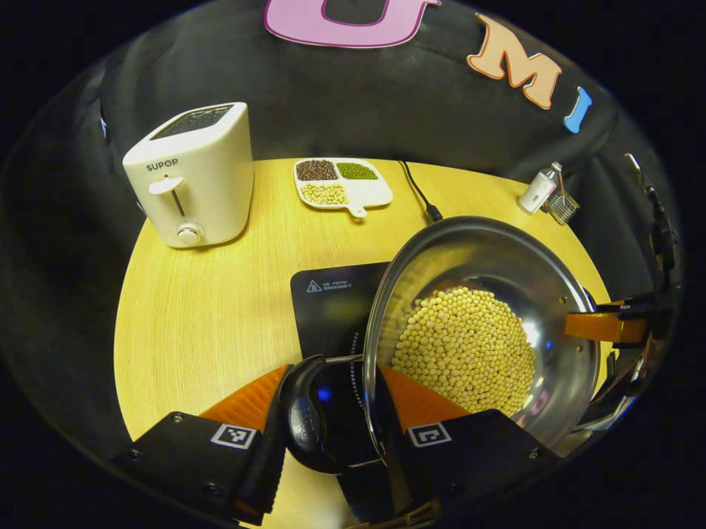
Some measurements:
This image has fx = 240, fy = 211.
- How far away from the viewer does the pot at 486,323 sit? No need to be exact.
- Approximately 0.20 meters
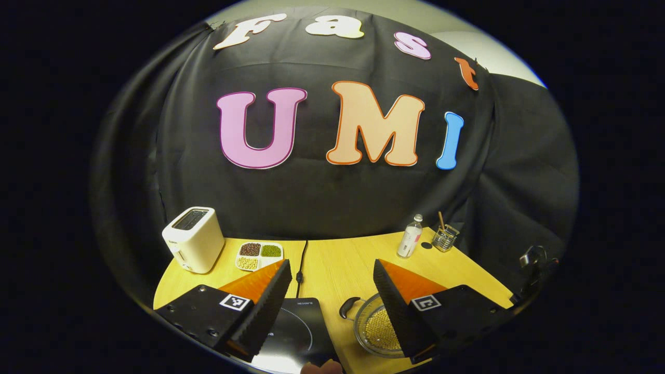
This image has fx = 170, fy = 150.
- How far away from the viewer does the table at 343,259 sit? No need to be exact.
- Approximately 0.49 meters
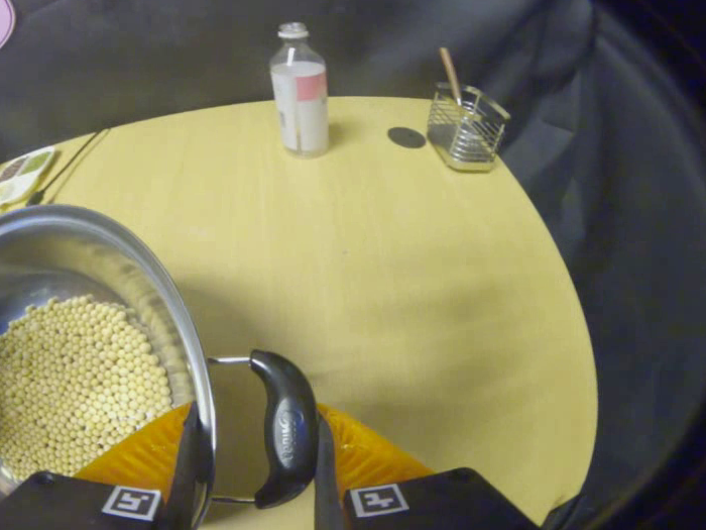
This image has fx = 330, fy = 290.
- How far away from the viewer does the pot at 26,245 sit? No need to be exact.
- Approximately 0.13 meters
